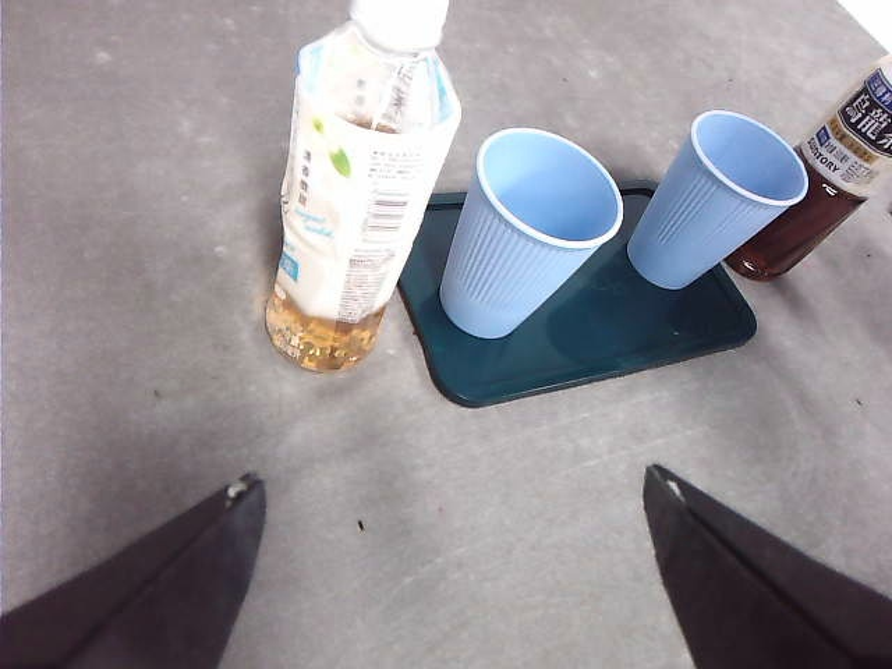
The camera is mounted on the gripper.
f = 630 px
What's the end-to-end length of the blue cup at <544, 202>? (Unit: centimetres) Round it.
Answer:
Around 12 centimetres
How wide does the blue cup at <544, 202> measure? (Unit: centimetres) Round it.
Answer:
Around 7 centimetres
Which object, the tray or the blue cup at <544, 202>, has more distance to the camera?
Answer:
The tray
